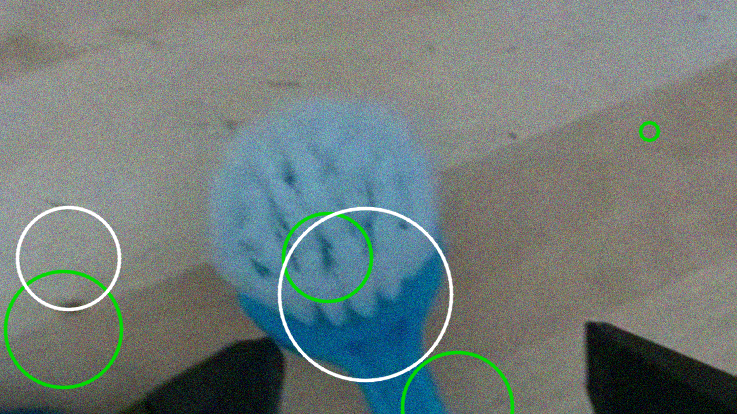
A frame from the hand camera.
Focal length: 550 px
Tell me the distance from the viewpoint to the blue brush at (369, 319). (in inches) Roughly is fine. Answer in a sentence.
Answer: The depth is 4 inches.
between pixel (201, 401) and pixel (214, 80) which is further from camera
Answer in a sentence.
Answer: Pixel (214, 80) is further away.
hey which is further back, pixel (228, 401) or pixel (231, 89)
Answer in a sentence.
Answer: The more distant is pixel (231, 89).
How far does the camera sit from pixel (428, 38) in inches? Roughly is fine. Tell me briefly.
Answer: Roughly 5 inches.
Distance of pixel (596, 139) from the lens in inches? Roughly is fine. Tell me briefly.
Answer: Depth: 5 inches.
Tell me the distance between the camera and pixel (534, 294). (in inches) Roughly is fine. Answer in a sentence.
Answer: The depth is 5 inches.
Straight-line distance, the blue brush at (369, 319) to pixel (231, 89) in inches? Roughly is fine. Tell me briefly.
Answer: About 2 inches apart.
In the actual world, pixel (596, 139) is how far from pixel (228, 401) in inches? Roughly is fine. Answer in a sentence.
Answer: It comes to 4 inches.
